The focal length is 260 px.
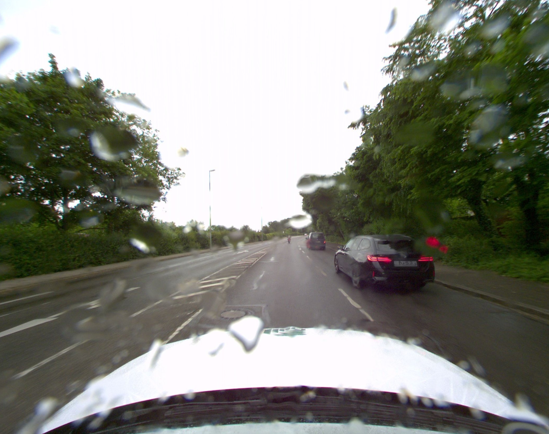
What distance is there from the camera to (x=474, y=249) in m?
9.63

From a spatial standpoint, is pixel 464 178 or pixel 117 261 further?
pixel 117 261

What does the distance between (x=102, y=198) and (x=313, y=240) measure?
705 inches

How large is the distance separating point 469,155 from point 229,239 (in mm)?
41087

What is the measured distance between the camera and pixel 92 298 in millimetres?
6886

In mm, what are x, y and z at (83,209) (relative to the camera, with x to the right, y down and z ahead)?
(-12158, -402, 16665)

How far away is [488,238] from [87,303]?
51.4ft

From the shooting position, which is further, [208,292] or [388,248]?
[208,292]

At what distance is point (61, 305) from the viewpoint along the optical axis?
6291 millimetres

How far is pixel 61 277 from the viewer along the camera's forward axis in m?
11.2

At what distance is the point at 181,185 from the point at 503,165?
19.3 meters

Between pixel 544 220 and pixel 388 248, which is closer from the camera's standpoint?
pixel 388 248

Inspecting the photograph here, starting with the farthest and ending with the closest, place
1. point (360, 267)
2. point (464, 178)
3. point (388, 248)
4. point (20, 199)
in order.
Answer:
point (20, 199), point (464, 178), point (360, 267), point (388, 248)

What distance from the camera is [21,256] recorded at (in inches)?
451

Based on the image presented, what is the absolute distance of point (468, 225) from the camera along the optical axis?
1407 centimetres

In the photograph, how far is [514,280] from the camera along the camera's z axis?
6.83m

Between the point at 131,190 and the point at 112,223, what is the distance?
319cm

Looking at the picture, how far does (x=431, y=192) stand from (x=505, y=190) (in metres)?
2.33

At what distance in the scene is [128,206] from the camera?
19382 mm

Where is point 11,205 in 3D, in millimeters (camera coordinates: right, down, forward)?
(-14821, -602, 14881)

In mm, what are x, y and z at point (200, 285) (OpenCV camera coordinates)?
(-2258, 2090, 7730)

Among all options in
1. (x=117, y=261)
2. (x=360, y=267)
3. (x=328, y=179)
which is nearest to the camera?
(x=360, y=267)

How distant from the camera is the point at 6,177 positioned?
14.0 m
